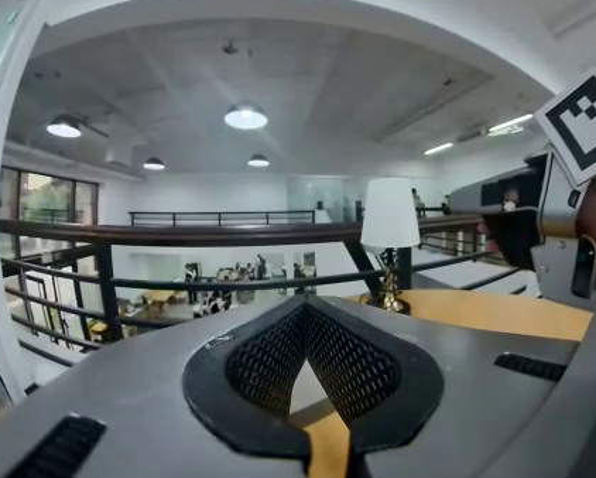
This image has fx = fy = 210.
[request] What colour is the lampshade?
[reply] The lampshade is white.
[request] Please report the distance between the lens and point x=486, y=96. Say it as you would aloud.
[reply] Two hundred eighty-six centimetres.
[request] Which object, point x=201, y=181 or the railing seen at x=126, y=243, has more distance to the camera?
[reply] Point x=201, y=181.
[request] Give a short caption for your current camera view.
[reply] Gripper view from an indoor balcony
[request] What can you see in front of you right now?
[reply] I see my gripper's black textured fingers in front of a small lamp on a wooden surface, with a railing beyond it overlooking a large room where people are gathered on the floor below.
[request] For the log: distance between point x=201, y=181 and the railing seen at x=126, y=243? Say it as you would aloud.
[reply] Five hundred seven centimetres.
